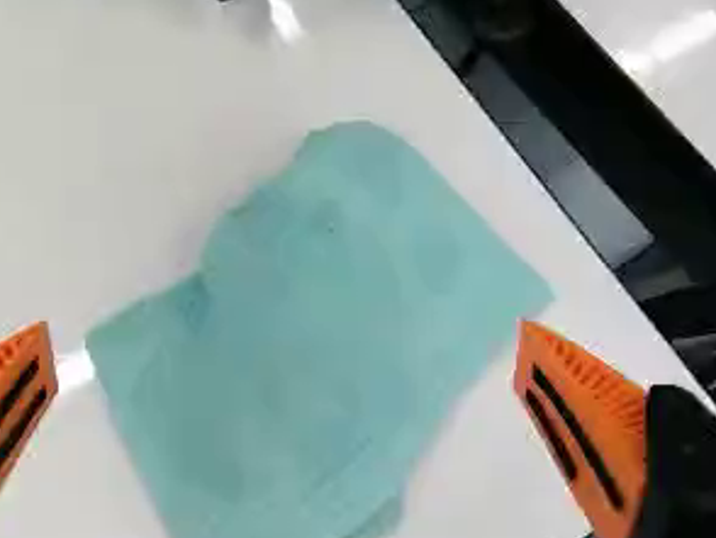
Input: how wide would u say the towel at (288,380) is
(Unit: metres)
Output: roughly 0.16 metres
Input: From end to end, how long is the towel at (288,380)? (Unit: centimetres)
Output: roughly 23 centimetres
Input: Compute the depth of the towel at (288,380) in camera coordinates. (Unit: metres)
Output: roughly 0.30 metres
